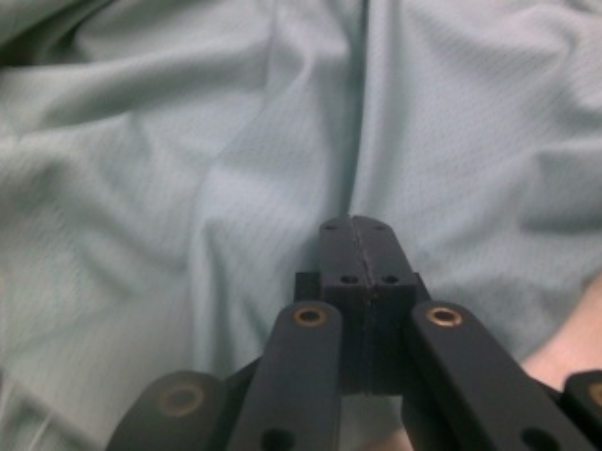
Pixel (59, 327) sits 101 mm from the camera.
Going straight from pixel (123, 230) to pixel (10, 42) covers 106 mm.
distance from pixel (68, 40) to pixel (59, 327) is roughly 126 mm
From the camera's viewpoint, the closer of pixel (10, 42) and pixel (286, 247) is pixel (286, 247).
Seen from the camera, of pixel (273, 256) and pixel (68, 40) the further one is pixel (68, 40).
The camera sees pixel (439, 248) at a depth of 106 mm.
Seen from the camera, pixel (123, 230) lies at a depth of 117 mm.
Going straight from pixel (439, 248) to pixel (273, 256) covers 43 mm.
